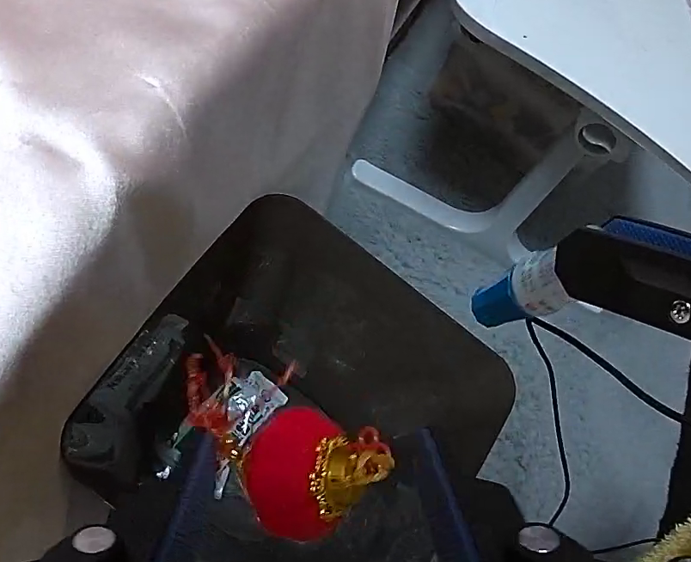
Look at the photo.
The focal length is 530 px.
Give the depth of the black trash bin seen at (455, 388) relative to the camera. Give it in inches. Roughly 11.4 in.
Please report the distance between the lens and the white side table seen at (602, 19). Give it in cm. The camera is 45.9 cm from the white side table seen at (602, 19).
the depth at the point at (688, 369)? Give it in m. 0.655 m or so.
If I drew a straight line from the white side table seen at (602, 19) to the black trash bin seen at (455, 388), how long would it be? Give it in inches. Approximately 16.9 in.
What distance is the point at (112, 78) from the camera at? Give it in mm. It's 124 mm away.
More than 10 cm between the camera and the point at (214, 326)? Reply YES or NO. YES
